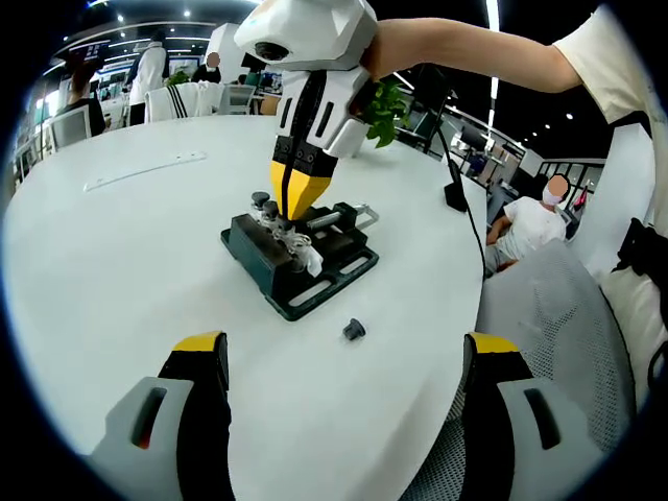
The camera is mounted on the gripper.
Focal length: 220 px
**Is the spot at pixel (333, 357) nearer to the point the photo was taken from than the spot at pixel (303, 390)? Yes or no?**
No.

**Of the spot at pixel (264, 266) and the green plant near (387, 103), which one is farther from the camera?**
The green plant near (387, 103).

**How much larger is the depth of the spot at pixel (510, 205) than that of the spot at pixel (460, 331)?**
Roughly 773 mm.

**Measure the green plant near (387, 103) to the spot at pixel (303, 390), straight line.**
Roughly 669 mm.

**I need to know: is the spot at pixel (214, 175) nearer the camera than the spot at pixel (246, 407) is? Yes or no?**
No.

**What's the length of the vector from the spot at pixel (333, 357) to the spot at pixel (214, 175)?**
Roughly 362 mm.

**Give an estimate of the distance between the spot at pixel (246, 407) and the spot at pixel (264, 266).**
Roughly 115 mm.

